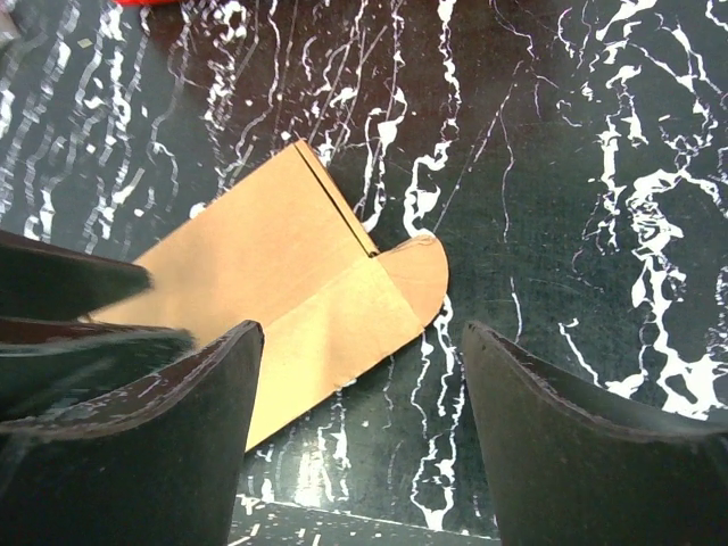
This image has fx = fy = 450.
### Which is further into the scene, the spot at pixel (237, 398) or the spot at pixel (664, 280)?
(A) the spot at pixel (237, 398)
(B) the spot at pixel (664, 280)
B

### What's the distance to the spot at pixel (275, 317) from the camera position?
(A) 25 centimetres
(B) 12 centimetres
A

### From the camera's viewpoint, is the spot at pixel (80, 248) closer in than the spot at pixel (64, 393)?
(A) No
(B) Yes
A

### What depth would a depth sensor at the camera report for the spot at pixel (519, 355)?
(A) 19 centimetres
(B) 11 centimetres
B

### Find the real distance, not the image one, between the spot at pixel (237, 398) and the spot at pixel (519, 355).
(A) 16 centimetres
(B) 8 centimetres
B

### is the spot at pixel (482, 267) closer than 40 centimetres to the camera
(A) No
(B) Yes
B

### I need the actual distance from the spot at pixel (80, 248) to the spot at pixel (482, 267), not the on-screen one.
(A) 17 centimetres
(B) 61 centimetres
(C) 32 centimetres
C

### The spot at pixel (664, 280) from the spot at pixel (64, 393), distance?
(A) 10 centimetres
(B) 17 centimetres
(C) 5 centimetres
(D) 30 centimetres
D

